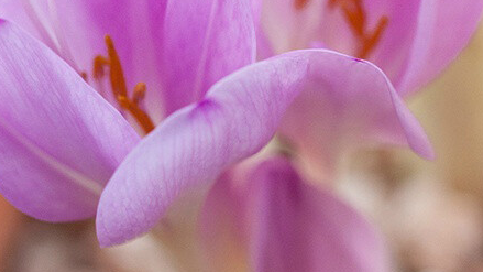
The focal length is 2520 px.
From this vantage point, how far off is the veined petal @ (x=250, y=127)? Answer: around 18.8 cm
